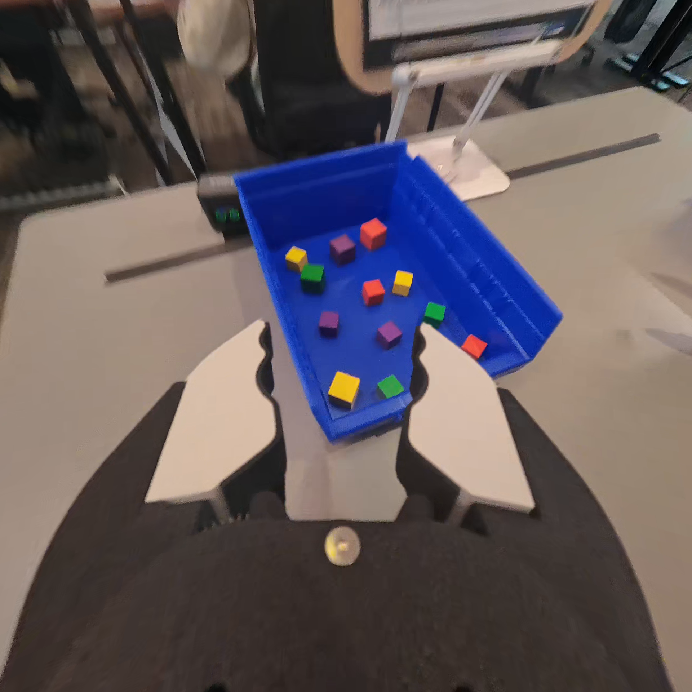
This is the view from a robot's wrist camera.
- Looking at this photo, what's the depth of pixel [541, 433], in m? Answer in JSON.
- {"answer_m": 0.075}
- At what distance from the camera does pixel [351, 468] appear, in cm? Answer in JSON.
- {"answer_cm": 27.4}
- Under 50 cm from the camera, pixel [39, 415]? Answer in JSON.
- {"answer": true}
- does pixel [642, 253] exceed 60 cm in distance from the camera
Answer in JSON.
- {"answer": false}
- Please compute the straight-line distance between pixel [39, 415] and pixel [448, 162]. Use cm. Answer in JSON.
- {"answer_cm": 64.8}
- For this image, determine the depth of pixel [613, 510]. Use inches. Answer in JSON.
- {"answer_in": 10.2}
